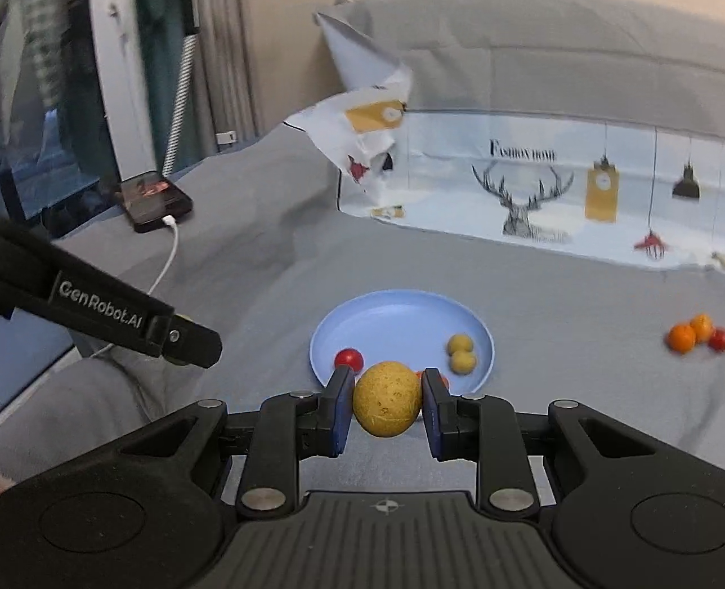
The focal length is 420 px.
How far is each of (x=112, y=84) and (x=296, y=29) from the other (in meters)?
0.545

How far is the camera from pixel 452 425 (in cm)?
9.6

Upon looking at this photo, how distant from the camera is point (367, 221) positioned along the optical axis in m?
0.728

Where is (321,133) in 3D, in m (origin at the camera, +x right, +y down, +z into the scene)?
(-0.074, -0.276, 0.685)

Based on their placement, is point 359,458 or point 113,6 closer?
point 359,458

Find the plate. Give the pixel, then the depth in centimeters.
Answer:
(392, 317), 50.4 centimeters

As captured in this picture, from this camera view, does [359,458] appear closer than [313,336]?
Yes

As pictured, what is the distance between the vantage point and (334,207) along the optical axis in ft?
2.337

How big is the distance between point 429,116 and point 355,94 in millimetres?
145

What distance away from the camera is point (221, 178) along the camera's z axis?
20.71 inches

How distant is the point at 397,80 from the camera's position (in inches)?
27.58

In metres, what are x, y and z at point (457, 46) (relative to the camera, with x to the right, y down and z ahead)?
(0.170, -0.457, 0.665)

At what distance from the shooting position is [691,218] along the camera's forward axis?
0.571 metres

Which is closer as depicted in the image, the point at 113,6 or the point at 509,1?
the point at 509,1

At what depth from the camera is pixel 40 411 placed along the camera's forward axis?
0.289m

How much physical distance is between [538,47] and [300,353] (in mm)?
639

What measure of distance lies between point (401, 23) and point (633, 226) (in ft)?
1.910

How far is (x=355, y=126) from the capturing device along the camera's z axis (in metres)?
0.734
